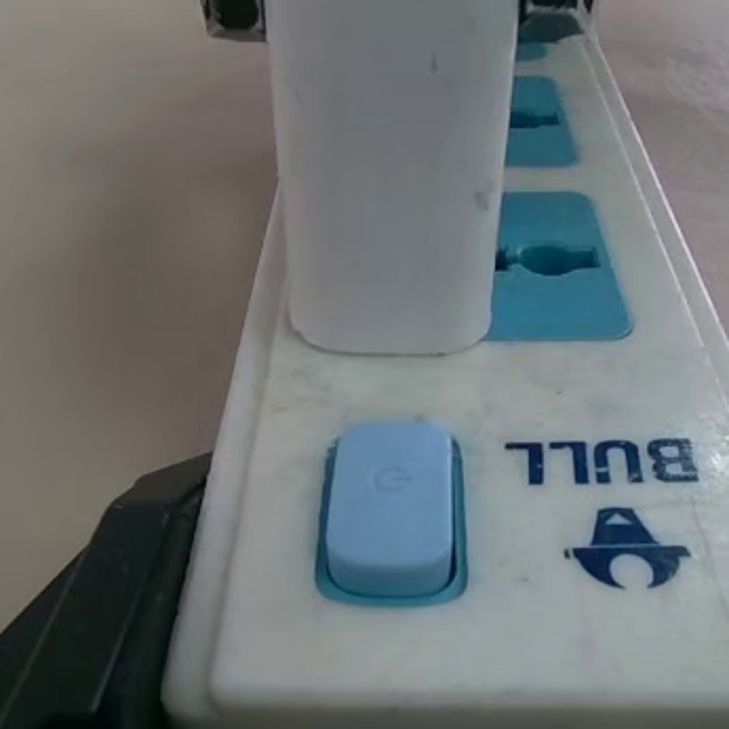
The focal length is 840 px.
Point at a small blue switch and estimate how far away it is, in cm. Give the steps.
Pixel: (392, 481)
Edge pixels: (323, 513), (458, 513)
Size in pixels = 458 - 323 = 135 px
Real size ≈ 1.2 cm
Depth = focal length * real size / size in pixels = 840 * 1.2 / 135 = 7.5 cm
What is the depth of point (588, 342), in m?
0.093
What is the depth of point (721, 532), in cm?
7.5
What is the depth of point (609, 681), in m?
0.065
